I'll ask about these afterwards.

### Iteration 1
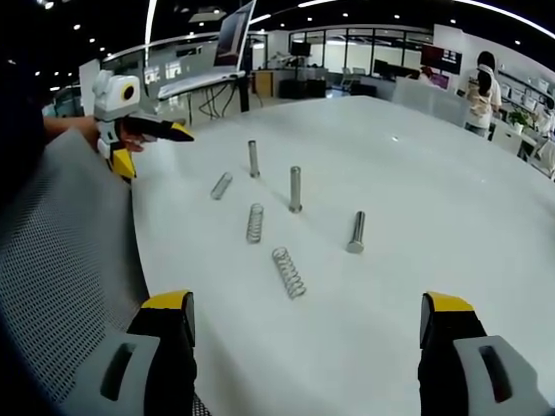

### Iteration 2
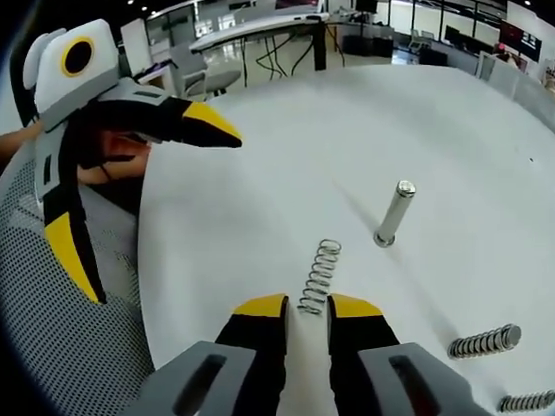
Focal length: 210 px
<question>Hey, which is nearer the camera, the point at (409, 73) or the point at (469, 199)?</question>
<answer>the point at (469, 199)</answer>
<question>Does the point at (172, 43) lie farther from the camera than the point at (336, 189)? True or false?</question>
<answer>true</answer>
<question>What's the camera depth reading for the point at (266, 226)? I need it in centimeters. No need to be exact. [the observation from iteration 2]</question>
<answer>17 cm</answer>
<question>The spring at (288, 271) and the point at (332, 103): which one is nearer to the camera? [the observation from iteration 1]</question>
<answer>the spring at (288, 271)</answer>
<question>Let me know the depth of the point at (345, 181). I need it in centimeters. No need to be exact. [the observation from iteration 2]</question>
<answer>19 cm</answer>
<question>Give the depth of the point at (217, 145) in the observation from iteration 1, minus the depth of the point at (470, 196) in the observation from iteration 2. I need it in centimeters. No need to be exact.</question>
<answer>31 cm</answer>
